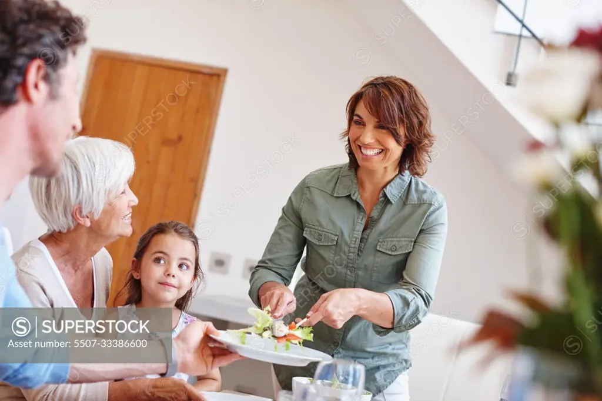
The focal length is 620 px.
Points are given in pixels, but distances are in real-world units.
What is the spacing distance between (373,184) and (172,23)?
9.64 ft

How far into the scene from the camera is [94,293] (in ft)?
6.12

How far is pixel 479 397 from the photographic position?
2.43 meters

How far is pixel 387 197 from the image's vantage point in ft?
6.91

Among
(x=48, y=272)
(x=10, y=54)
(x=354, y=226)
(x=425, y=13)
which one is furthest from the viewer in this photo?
(x=425, y=13)

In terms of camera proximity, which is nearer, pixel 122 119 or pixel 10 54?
pixel 10 54

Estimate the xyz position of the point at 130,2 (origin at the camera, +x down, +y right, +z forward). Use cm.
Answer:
(-145, -125, 457)

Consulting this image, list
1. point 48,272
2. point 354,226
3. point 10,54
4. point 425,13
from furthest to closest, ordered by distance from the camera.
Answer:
point 425,13 > point 354,226 > point 48,272 > point 10,54

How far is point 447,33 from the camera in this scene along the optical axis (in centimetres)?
341

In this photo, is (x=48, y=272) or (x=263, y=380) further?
(x=263, y=380)

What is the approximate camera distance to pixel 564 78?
535mm

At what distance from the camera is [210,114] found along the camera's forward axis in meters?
4.47

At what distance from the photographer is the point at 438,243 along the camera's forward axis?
6.72 ft

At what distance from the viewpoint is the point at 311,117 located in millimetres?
4328

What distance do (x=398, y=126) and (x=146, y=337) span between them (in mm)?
1005

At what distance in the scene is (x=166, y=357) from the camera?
1496mm

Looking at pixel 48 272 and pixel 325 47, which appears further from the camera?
pixel 325 47

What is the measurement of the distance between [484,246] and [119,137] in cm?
266

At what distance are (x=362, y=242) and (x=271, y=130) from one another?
240 cm

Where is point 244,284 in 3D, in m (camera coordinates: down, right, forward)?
(0.57, -0.38, 4.24)

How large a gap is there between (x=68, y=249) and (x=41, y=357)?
474mm

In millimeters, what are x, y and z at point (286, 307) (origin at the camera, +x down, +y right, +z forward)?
(314, -44, 1833)

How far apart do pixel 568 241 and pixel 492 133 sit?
3.24 meters
